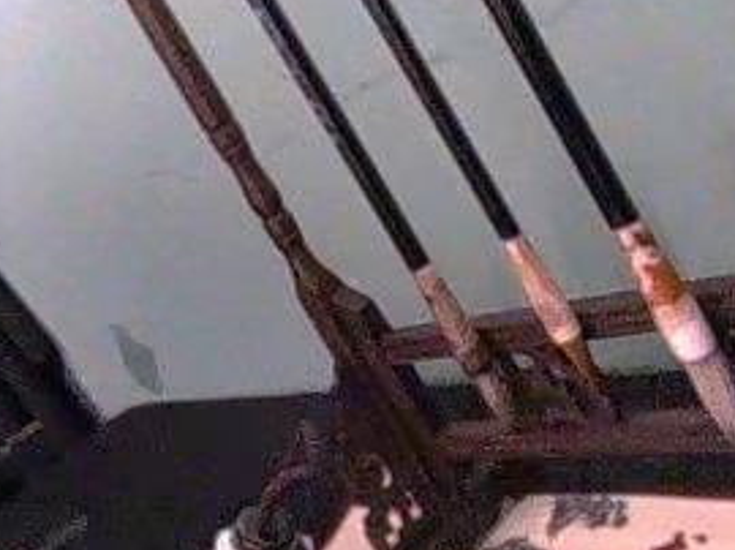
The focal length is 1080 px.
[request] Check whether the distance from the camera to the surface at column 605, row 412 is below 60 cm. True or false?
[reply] True
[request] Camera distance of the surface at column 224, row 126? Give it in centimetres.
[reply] 40.6 cm
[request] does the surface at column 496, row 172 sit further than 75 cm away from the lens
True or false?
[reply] False
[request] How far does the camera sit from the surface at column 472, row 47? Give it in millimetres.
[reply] 478 mm
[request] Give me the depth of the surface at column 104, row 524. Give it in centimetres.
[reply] 74.9 cm
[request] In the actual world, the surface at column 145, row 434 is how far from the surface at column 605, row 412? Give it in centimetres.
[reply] 56.9 cm
